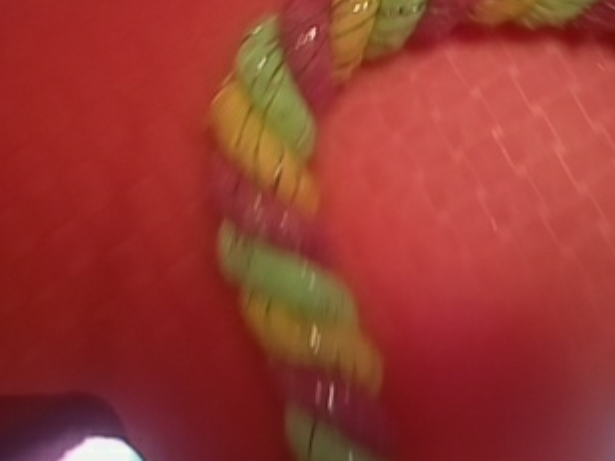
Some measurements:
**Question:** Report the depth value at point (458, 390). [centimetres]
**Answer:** 11.8 cm

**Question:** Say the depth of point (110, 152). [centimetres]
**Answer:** 12.6 cm

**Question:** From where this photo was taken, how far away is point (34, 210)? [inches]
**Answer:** 5.0 in

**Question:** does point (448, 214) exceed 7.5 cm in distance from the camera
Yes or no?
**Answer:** yes

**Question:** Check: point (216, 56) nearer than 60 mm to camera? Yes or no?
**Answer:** no

